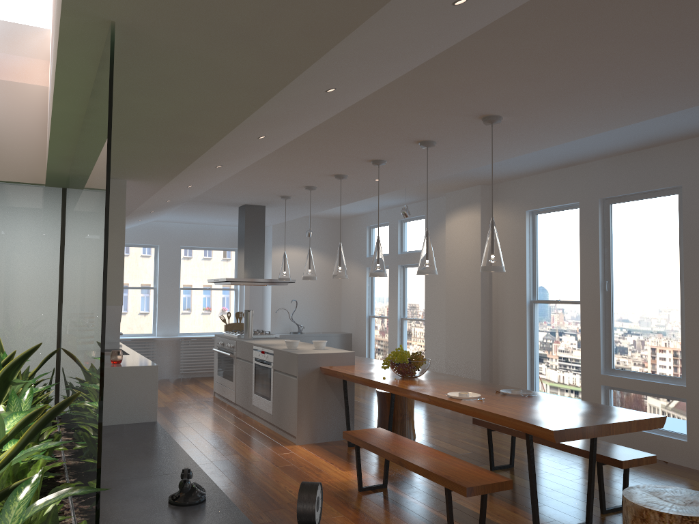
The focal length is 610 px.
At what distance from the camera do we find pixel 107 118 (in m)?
1.97

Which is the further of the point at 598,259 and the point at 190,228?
the point at 190,228

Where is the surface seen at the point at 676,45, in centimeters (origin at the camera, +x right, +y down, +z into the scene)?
(148, -98, 274)

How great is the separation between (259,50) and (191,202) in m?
5.65

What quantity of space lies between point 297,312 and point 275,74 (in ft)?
26.3

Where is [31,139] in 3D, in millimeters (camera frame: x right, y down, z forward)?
(-2613, -1006, 4968)

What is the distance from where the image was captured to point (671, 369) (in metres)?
5.19

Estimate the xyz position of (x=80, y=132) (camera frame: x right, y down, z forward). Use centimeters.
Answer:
(-148, -72, 334)

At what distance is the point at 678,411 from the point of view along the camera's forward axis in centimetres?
513

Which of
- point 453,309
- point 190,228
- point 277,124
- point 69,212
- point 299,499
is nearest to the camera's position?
point 299,499

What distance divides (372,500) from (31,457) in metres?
2.26

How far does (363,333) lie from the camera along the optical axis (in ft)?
32.5

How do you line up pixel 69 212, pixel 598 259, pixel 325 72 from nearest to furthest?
1. pixel 325 72
2. pixel 69 212
3. pixel 598 259

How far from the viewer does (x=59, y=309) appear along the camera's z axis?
5085 mm

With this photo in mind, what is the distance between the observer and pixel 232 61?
2301 mm

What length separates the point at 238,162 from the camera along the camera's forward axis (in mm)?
4866

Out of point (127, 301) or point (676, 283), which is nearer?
point (676, 283)

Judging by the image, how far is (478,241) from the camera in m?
7.20

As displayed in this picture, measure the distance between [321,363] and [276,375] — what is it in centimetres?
63

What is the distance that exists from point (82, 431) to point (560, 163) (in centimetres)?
504

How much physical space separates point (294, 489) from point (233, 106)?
275 cm

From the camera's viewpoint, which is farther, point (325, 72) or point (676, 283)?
point (676, 283)

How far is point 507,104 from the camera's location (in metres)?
3.60
